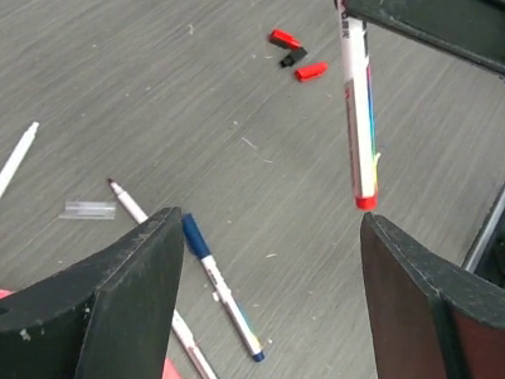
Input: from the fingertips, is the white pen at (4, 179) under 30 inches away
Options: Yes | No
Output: Yes
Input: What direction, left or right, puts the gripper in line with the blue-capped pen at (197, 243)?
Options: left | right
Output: left
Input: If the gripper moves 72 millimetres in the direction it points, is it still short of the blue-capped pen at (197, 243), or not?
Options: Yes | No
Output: Yes
